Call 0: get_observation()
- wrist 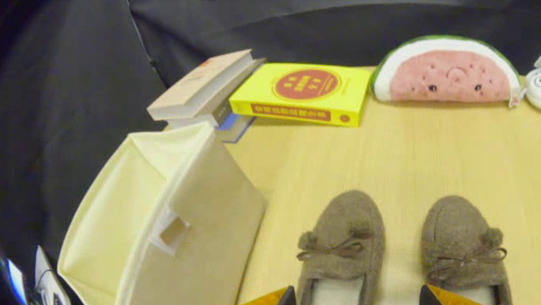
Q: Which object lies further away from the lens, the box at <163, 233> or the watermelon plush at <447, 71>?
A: the watermelon plush
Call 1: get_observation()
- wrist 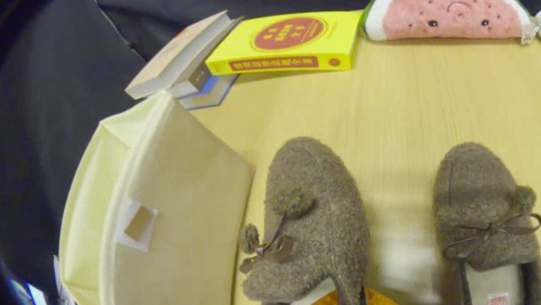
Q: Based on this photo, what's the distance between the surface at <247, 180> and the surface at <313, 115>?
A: approximately 133 millimeters
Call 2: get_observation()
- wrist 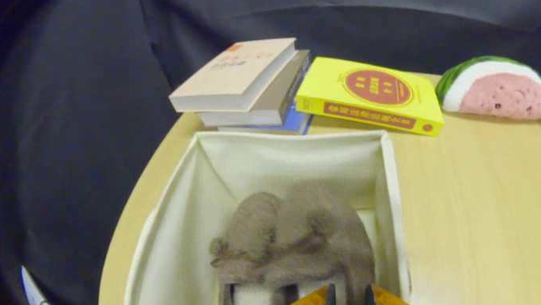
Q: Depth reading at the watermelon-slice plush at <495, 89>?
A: approximately 342 millimeters
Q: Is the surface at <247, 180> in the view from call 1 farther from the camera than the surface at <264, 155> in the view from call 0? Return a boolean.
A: false
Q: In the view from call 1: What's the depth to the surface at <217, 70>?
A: approximately 459 millimeters
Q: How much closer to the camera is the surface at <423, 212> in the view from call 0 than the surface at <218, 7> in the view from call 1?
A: 428 millimeters
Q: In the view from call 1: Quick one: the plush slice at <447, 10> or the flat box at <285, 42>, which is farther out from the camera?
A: the flat box
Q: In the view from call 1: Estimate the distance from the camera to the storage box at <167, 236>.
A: approximately 208 millimeters
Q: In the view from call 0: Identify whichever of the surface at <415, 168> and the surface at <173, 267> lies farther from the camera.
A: the surface at <415, 168>
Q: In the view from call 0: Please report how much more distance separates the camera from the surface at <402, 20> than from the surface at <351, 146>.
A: approximately 159 millimeters
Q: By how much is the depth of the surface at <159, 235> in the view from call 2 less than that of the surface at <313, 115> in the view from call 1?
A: 163 millimeters
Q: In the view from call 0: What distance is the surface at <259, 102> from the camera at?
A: approximately 499 millimeters
